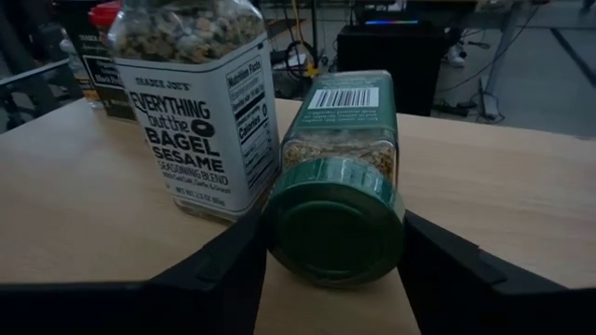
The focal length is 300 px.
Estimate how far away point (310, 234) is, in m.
0.089
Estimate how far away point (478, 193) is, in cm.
14.4
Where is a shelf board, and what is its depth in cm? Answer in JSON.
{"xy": [484, 186], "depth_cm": 14.7}
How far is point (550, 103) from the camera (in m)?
2.104
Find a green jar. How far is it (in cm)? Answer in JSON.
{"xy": [340, 163], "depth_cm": 8.9}
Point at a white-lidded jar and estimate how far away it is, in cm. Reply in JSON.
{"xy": [201, 102], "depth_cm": 10.1}
